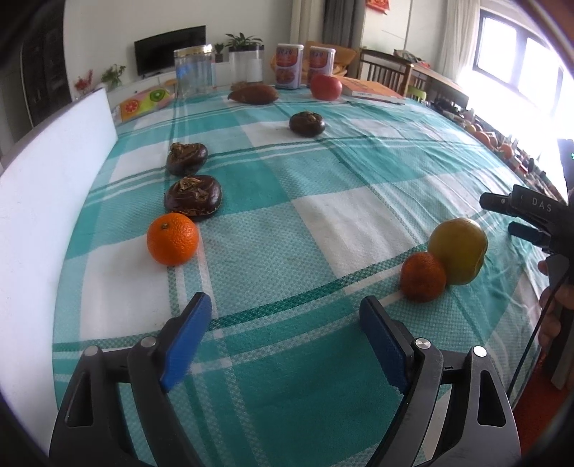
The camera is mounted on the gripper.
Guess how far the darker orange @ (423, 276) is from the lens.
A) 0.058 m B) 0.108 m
B)
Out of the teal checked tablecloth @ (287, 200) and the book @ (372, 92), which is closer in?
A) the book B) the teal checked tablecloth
B)
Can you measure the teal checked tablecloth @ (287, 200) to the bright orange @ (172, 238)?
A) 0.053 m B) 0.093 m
B)
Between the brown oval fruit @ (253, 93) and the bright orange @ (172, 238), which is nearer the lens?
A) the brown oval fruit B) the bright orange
B)
